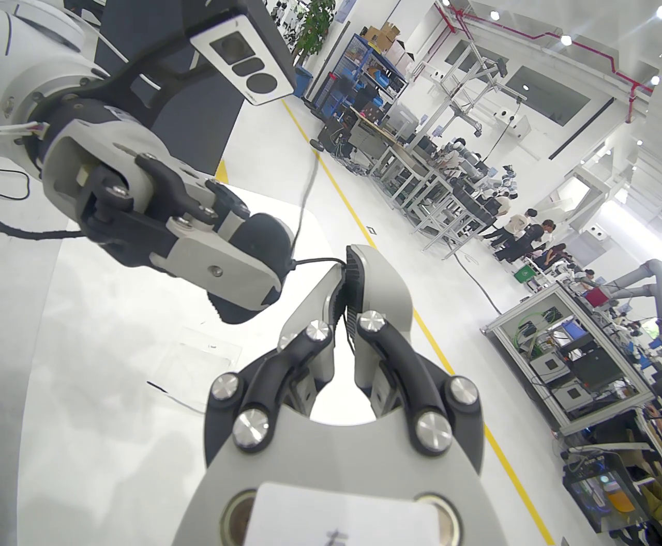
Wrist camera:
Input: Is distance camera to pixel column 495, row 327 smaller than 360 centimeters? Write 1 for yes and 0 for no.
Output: 1
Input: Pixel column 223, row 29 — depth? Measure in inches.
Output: 4.2 inches.
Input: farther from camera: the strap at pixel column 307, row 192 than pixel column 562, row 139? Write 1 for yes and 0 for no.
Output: 0
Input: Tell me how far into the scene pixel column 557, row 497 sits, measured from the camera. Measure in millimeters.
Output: 1650 millimeters.
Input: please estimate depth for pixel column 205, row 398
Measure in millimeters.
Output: 333 millimeters.
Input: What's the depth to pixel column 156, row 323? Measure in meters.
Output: 0.360 meters.
